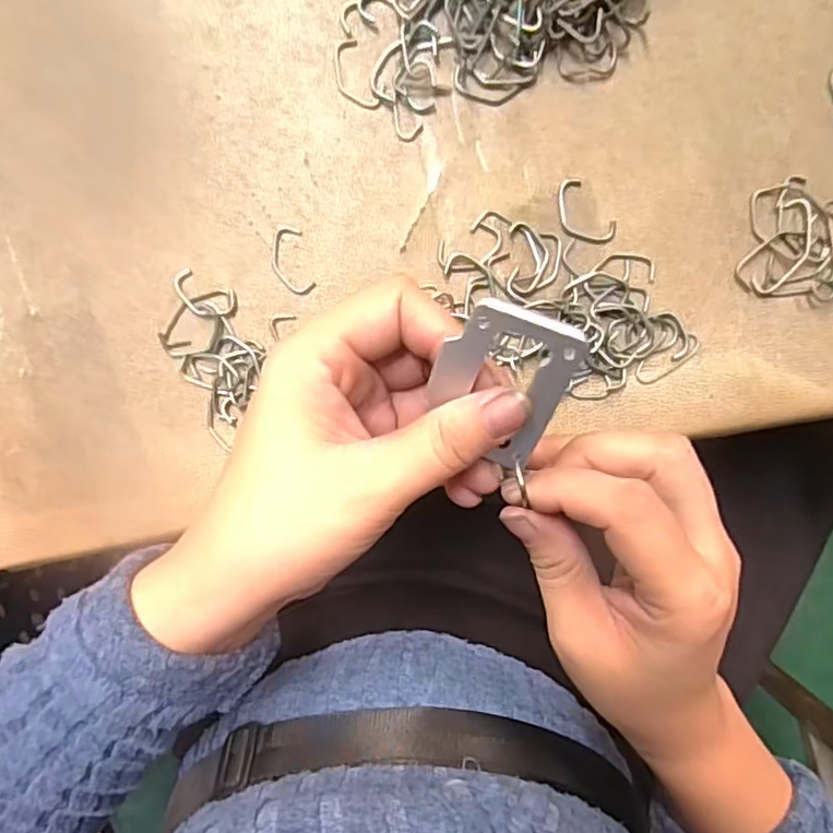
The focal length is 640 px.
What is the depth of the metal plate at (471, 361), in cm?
18.7
